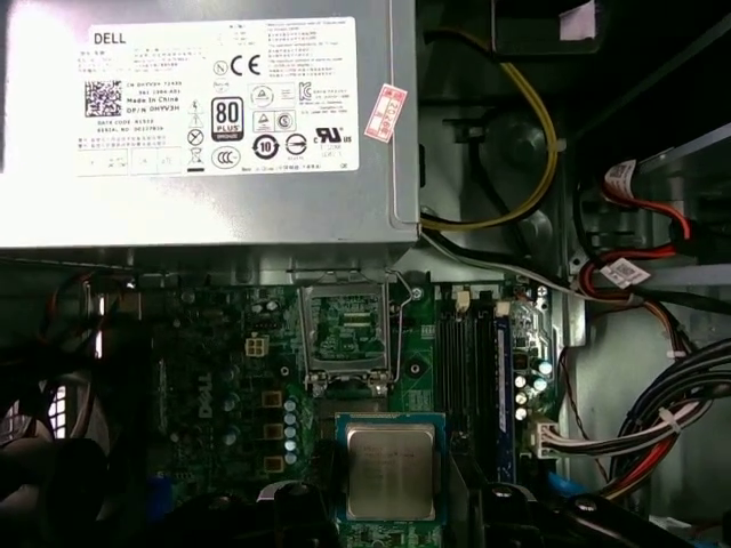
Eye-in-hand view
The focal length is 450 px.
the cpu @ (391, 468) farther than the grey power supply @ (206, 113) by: 3 centimeters
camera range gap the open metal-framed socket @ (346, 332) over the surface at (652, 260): 7 centimeters
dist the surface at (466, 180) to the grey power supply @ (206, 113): 19 centimeters
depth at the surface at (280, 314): 26 centimeters
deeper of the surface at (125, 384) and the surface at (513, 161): The surface at (513, 161)
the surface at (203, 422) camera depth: 26 centimeters
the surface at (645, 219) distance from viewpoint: 27 centimeters
